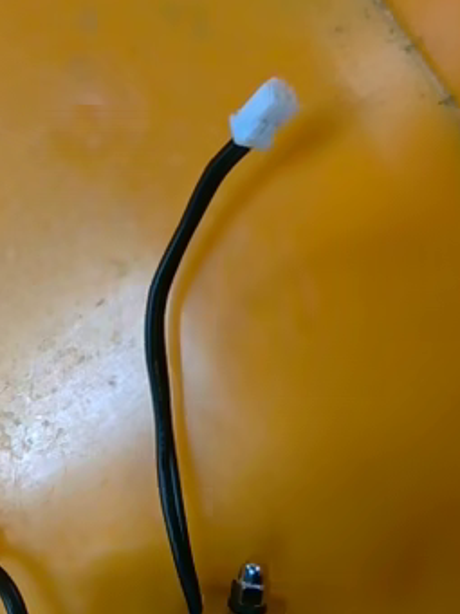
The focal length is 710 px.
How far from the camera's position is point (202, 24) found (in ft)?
0.38

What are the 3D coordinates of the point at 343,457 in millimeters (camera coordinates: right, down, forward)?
(19, 25, 116)

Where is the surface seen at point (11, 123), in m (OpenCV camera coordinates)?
(-0.036, -0.030, 0.117)

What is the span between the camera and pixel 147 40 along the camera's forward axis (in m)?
0.12

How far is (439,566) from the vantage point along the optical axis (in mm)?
116

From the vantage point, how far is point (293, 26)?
11.4 cm

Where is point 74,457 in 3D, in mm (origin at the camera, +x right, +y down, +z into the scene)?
(-26, 25, 118)

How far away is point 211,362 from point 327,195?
0.107 feet

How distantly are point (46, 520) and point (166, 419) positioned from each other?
0.090 ft

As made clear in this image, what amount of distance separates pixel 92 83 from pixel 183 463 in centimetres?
6.4

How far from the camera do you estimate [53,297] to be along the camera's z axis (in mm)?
117

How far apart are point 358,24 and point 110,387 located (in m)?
0.07

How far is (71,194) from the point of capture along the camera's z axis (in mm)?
117

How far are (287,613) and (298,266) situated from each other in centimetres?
5.8

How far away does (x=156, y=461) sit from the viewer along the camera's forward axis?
11.7 centimetres

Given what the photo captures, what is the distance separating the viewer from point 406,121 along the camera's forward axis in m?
0.11

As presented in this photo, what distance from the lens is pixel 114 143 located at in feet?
0.38

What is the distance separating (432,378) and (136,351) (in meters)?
0.05
